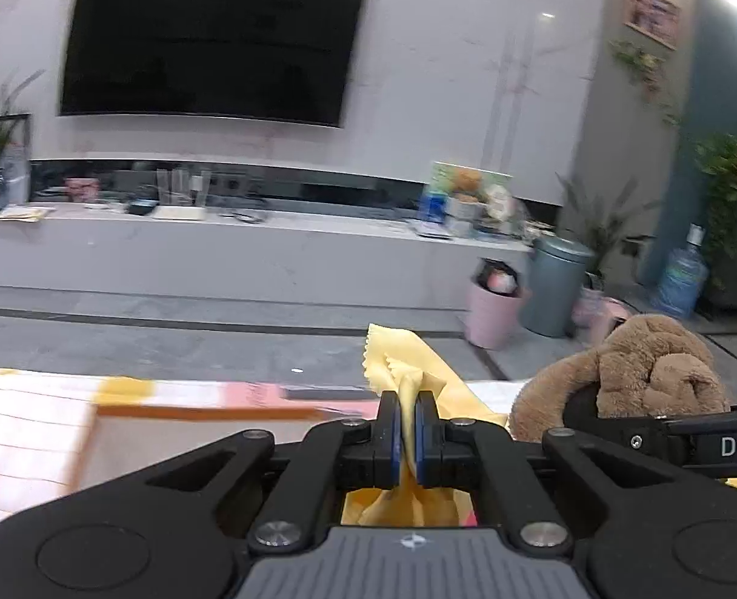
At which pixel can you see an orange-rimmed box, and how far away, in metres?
(210, 412), 0.375 metres

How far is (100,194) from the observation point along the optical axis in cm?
164.6

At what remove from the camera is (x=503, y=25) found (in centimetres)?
168.2

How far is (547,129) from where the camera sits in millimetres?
1934

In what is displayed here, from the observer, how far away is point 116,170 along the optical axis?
5.383 feet

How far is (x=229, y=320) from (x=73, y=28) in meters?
1.347

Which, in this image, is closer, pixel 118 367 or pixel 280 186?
pixel 118 367

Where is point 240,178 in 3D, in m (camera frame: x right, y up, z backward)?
(-0.532, 0.493, -1.774)

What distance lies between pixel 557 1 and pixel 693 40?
1048 mm

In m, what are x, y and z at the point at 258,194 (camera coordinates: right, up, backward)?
(-0.464, 0.432, -1.824)

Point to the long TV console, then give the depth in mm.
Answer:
(228, 253), 1630 mm

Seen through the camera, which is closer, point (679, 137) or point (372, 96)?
point (372, 96)

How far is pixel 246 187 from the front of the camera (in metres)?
1.798

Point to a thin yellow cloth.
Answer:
[410, 368]

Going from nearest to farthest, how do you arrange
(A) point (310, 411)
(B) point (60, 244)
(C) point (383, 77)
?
(A) point (310, 411)
(B) point (60, 244)
(C) point (383, 77)

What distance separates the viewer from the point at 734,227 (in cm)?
212.6

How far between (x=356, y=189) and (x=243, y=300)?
2.190 ft

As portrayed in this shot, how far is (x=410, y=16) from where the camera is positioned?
160.4 cm

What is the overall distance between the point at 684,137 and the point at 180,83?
103.51 inches

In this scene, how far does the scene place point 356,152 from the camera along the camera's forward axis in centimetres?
182.3
